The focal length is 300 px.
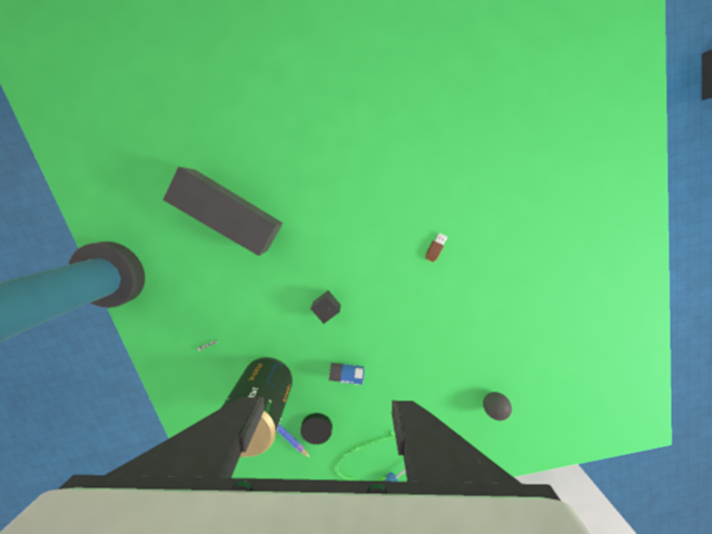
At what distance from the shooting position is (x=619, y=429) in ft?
1.563

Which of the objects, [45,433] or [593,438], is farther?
[45,433]

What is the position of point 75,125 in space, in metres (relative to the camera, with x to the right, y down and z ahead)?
(-0.350, -0.177, 0.370)

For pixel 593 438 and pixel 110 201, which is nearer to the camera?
pixel 110 201

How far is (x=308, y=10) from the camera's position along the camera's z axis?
343 millimetres

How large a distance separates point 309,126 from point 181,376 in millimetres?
408

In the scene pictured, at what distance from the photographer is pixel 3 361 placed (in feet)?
3.931

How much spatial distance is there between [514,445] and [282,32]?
2.217 feet

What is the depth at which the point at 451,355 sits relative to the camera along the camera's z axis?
0.445 m

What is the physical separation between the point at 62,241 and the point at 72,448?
92.5 cm

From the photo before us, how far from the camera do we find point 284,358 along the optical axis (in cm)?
44.4

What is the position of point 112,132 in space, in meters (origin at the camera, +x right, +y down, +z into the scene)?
(-0.305, -0.168, 0.372)

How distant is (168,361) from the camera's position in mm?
444

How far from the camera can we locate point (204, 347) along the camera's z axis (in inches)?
17.11

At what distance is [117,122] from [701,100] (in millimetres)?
1623

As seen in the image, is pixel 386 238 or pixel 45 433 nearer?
pixel 386 238

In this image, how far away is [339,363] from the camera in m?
0.439
